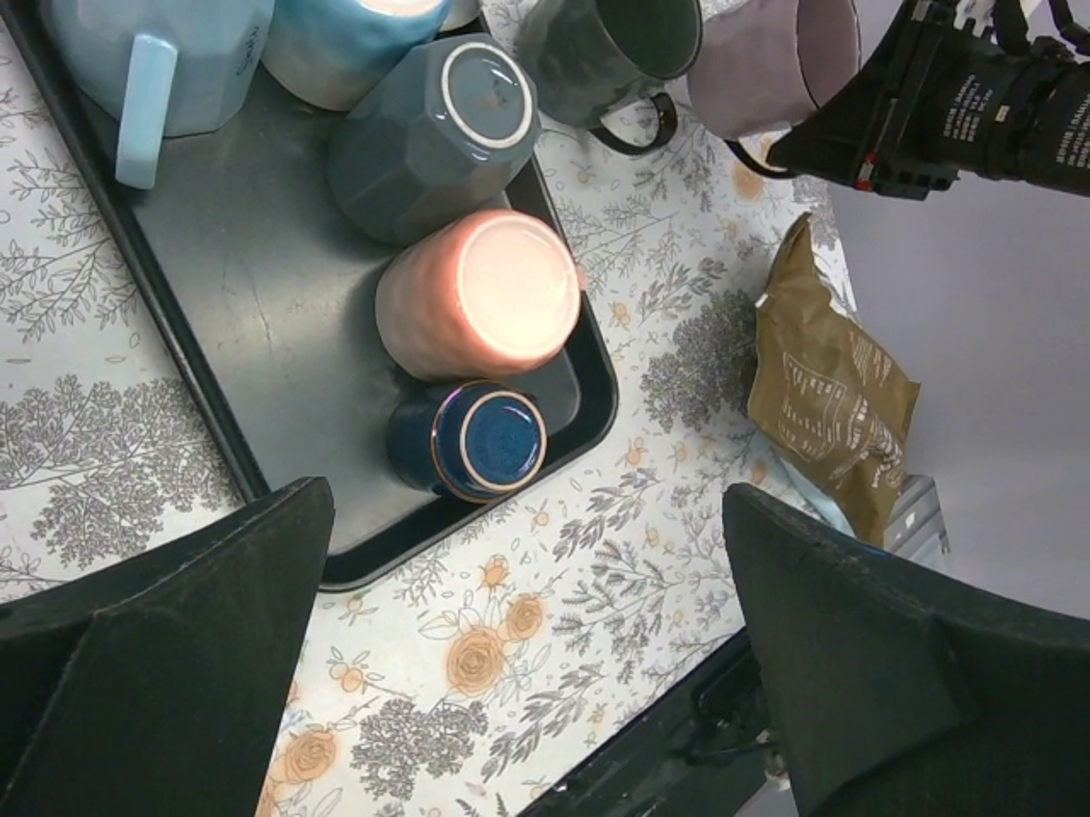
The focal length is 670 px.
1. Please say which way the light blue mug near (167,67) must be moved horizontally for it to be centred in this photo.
right
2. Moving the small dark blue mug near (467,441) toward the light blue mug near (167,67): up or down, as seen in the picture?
up
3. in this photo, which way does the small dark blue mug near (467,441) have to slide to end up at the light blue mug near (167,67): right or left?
left
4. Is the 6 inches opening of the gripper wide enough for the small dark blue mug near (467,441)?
Yes.
